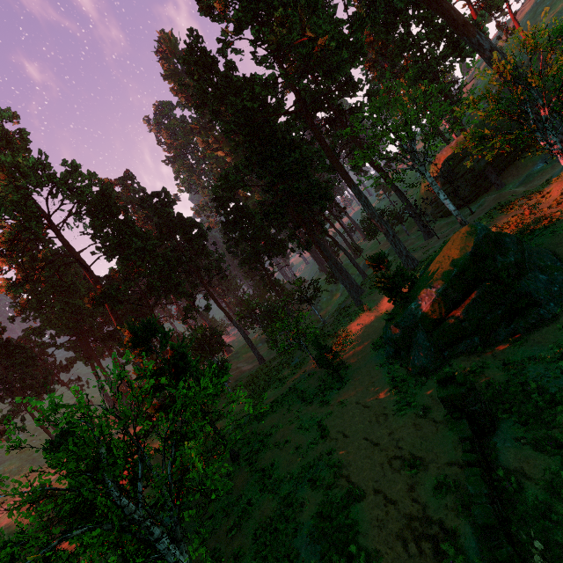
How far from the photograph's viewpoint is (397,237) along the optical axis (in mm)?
29406

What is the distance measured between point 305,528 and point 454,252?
14300mm

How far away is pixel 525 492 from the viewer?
803 centimetres

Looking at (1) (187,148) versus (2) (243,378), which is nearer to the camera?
(2) (243,378)

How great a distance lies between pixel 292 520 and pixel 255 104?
3518 cm

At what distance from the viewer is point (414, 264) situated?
29.3 m

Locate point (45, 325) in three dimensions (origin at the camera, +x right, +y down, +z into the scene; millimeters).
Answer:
(-38204, 7043, 45531)

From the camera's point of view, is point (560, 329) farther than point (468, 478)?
Yes

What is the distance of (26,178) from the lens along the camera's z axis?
3503cm

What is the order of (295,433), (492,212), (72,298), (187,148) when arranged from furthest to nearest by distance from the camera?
(187,148) → (72,298) → (492,212) → (295,433)

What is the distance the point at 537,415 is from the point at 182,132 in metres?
79.1

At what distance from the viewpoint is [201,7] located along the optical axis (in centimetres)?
2488

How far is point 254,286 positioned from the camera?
6025 cm

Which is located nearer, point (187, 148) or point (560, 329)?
point (560, 329)

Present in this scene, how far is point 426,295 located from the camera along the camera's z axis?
47.9 ft

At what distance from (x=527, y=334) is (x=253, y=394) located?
2311 cm

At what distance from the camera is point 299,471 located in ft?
49.0

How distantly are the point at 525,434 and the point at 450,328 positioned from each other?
559 centimetres

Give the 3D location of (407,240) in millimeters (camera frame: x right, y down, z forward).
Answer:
(18750, -6076, 41812)

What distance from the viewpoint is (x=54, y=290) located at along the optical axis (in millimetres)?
43000

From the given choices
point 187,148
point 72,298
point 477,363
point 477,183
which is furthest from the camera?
point 187,148

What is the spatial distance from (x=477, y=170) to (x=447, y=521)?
39.7 metres

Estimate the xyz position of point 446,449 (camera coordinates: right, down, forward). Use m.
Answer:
(6.62, 6.77, 11.30)
